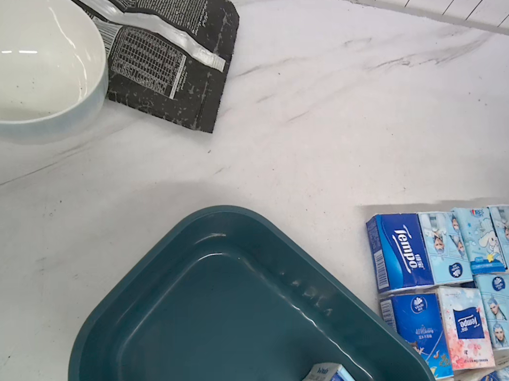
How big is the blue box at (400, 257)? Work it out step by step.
Real size ≈ 7.0 cm
Opposite edges: (392, 214), (406, 288)
Size in pixels = √((406 − 392)² + (288 − 214)²) = 75 px
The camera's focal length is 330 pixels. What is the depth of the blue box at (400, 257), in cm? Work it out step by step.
Distance from the camera = focal length × real size ÷ size in pixels = 330 × 7.0 ÷ 75 = 30.8 cm
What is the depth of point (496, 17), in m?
0.573
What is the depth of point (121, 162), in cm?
28.8
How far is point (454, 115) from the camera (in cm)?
45.4
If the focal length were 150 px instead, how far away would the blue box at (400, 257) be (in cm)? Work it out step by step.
Distance from the camera = focal length × real size ÷ size in pixels = 150 × 7.0 ÷ 75 = 14.0 cm
